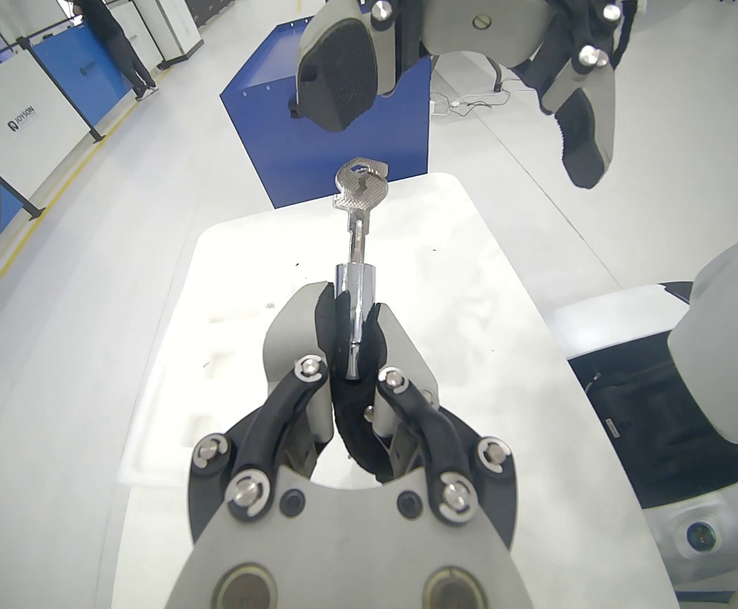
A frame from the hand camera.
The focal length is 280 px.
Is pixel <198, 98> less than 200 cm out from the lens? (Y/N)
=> N
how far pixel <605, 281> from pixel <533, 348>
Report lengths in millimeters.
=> It comes to 1084 mm.
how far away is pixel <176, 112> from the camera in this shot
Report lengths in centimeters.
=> Roughly 309.9 cm.
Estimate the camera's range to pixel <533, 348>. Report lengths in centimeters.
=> I'd estimate 36.0 cm.
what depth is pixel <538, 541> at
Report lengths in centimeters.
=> 25.5 cm.
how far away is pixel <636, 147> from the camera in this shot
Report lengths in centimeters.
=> Pixel <636, 147> sits about 146.9 cm away.
